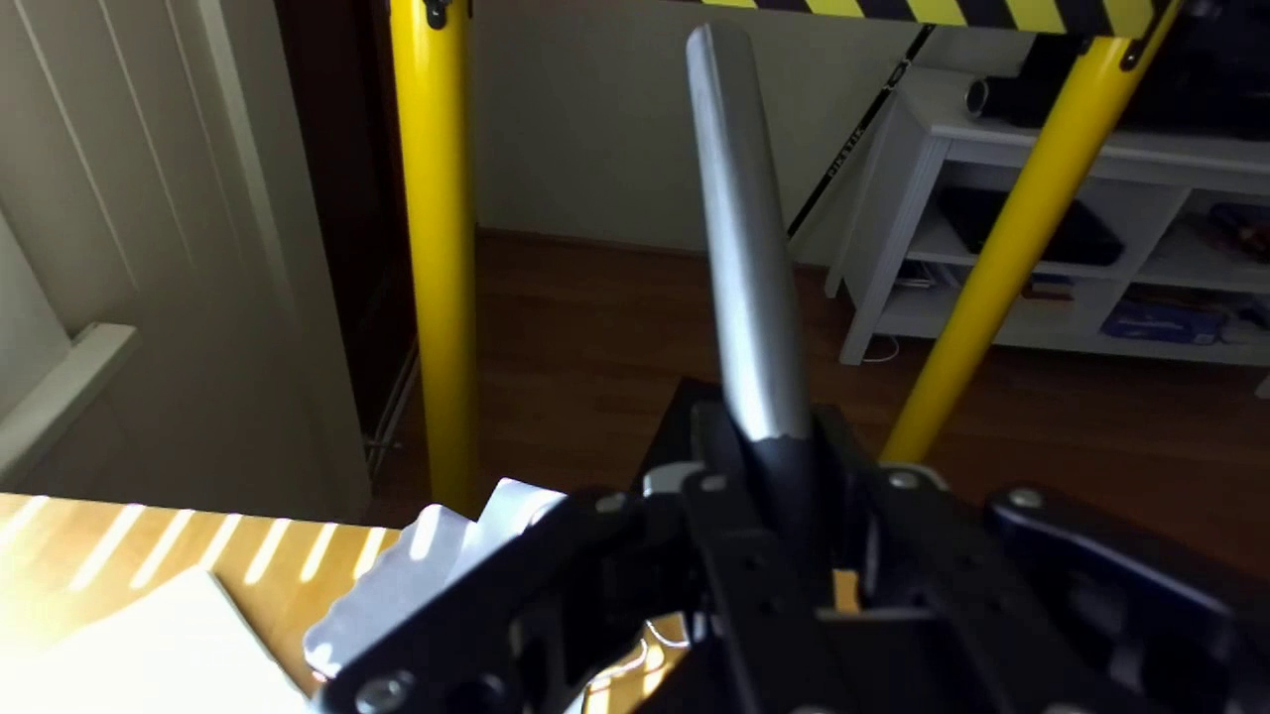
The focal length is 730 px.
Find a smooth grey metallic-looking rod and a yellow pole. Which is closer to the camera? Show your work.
Smooth grey metallic-looking rod: pixel (751, 271), depth ~ 15.9 cm
Yellow pole: pixel (1099, 85), depth ~ 72.0 cm
Compare the depths: 15.9 < 72.0
Closer to the camera: smooth grey metallic-looking rod
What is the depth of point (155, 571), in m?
0.40
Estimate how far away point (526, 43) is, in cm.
173.7
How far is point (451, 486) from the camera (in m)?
0.96
